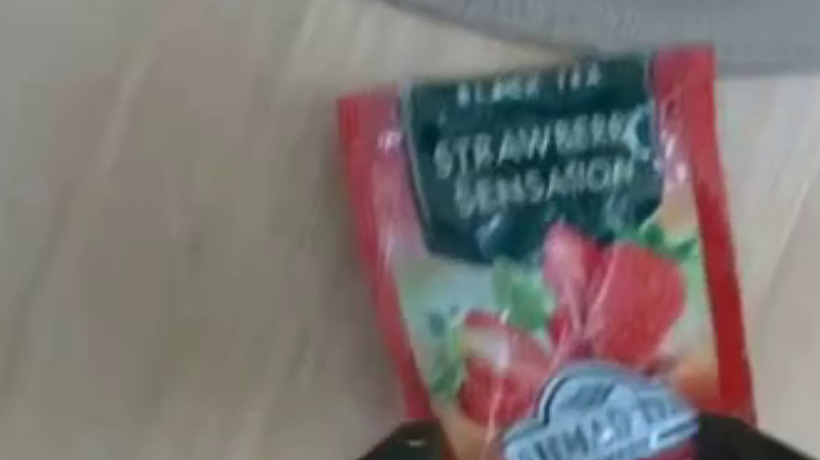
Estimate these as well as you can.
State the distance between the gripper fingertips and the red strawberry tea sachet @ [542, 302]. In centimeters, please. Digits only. 2.0
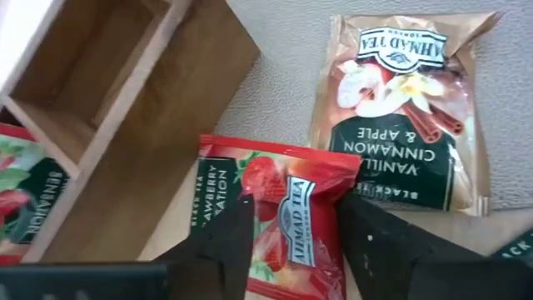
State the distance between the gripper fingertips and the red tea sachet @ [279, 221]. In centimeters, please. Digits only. 1.8
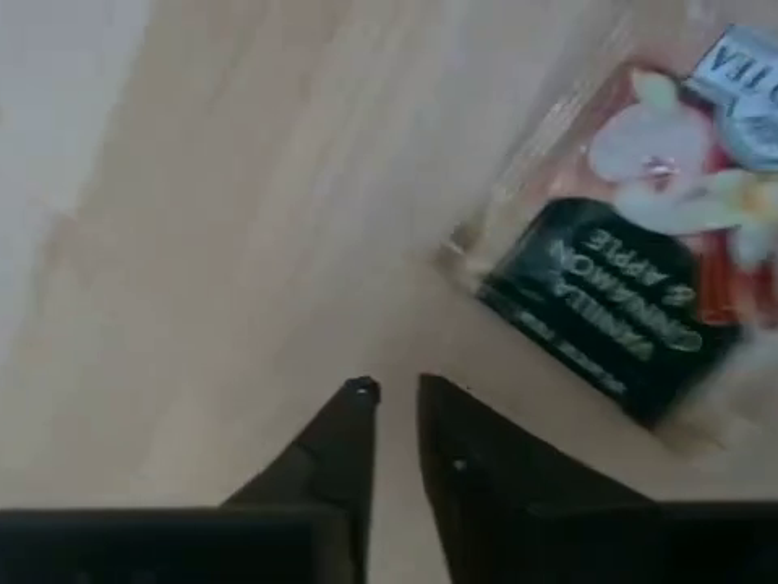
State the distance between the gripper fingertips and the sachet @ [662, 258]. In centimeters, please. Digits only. 5.8
